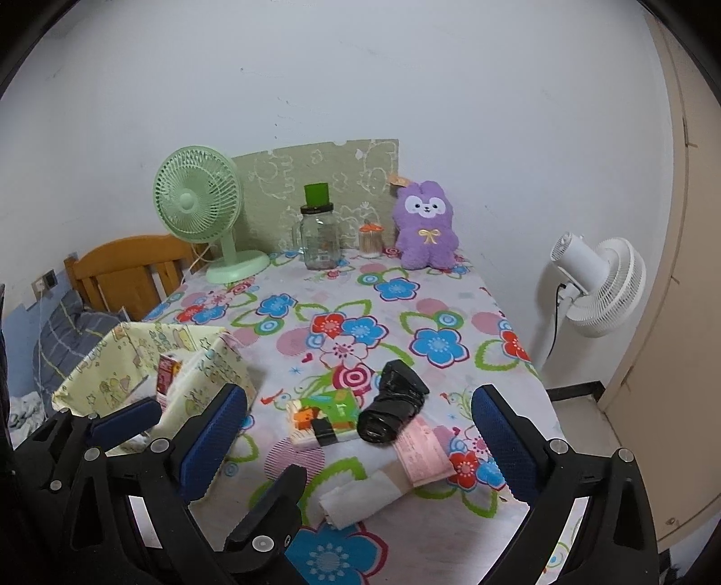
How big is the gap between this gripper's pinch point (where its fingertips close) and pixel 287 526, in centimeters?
7.4

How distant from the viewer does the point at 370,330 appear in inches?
15.78

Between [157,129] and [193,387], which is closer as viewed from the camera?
[193,387]

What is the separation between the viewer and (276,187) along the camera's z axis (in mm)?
652

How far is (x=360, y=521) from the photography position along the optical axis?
17.5 cm

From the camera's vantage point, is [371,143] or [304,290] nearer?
[304,290]

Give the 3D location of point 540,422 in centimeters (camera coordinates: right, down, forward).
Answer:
(19.6, 12.3, 23.4)

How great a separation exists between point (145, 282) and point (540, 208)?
1.296 m

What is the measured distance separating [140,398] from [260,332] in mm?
214

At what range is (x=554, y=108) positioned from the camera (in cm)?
45.2

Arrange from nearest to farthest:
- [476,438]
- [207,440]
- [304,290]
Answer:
[207,440] < [476,438] < [304,290]

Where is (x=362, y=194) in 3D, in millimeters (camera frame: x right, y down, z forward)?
(12, -285, 652)

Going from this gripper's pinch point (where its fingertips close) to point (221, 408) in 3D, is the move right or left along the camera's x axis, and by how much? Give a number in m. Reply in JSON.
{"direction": "left", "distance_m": 0.051}

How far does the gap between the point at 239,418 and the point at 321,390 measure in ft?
0.710

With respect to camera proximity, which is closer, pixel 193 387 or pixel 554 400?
pixel 193 387

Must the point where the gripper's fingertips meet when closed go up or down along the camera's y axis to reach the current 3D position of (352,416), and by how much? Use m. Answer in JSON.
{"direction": "down", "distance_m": 0.064}

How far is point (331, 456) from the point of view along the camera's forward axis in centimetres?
23.2

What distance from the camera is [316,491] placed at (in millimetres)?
202

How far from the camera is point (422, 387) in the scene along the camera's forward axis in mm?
268

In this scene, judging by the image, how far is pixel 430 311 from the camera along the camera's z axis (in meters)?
0.437

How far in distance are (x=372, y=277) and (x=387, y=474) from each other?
0.405m

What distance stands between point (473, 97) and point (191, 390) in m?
0.775

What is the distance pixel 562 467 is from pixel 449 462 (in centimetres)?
17.9

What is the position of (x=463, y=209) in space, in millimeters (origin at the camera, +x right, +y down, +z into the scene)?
(271, -255, 645)

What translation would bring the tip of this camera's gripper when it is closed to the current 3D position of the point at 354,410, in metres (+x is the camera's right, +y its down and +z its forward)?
(-0.005, 0.061, 0.123)

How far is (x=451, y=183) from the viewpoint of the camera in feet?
2.019

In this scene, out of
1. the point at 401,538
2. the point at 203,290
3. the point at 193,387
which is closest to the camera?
the point at 401,538
